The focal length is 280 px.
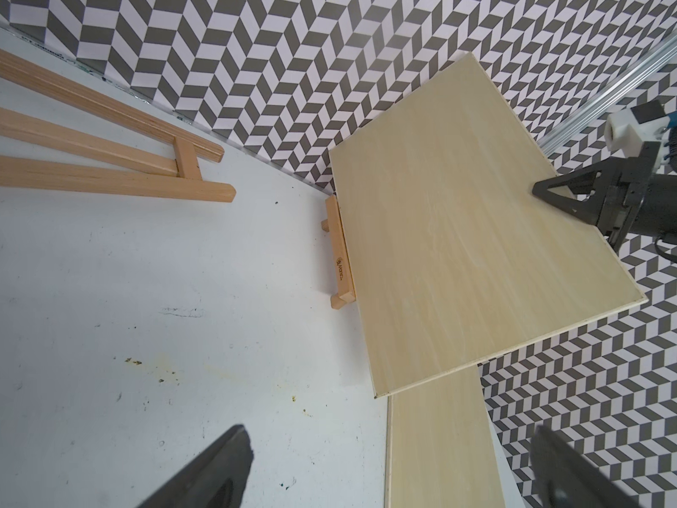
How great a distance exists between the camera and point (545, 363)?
643mm

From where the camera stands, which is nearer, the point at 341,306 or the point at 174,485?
the point at 174,485

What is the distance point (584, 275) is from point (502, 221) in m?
0.099

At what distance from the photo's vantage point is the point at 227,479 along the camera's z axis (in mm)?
83

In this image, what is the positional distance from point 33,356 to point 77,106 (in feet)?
0.924

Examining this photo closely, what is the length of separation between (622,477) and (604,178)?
615 millimetres

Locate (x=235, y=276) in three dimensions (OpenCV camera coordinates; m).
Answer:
(-0.131, 0.028, 0.381)

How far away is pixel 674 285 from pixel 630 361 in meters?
0.167

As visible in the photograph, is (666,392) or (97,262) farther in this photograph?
(666,392)

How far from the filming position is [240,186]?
1.606 feet

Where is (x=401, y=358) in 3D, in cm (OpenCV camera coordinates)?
(7.9, 12.1, 34.1)

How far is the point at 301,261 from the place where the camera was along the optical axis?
0.485 meters

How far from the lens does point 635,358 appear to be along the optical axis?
525 millimetres

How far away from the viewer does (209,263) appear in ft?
1.200

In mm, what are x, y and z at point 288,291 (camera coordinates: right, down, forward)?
(-71, 53, 425)

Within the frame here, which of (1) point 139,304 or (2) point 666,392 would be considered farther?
(2) point 666,392

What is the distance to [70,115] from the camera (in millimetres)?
359

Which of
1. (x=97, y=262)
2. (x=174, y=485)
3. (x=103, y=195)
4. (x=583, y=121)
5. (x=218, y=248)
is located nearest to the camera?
(x=174, y=485)

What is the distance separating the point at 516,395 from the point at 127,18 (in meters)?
0.971

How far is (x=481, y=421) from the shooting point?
0.572 meters

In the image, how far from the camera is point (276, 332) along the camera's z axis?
37.4cm

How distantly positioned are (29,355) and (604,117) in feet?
3.331

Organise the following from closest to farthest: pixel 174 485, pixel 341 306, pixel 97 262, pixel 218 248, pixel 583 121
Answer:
1. pixel 174 485
2. pixel 97 262
3. pixel 218 248
4. pixel 341 306
5. pixel 583 121
